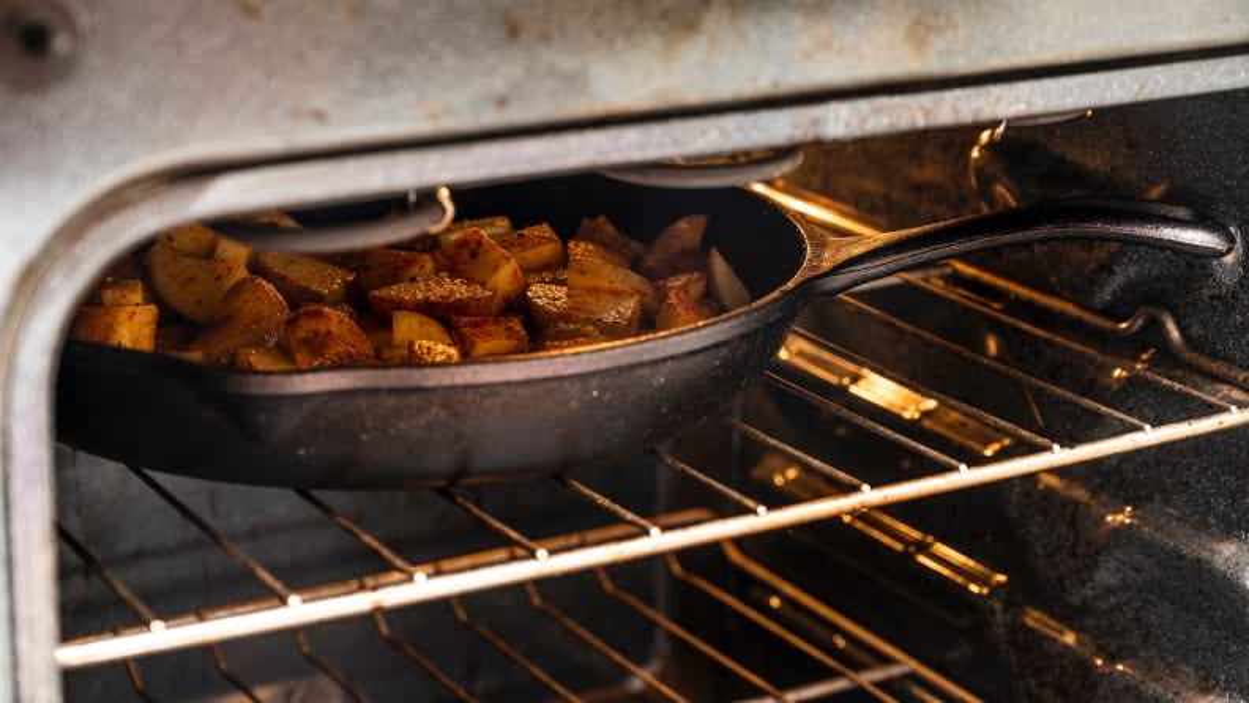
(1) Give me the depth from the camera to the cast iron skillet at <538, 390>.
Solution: 26.6 in
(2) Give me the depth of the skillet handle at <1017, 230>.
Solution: 29.1 in
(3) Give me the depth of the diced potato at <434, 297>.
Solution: 30.1 in
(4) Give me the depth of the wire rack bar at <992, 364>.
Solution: 34.2 in
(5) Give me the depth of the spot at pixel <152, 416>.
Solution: 26.3 in
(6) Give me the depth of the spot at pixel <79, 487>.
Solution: 37.1 in
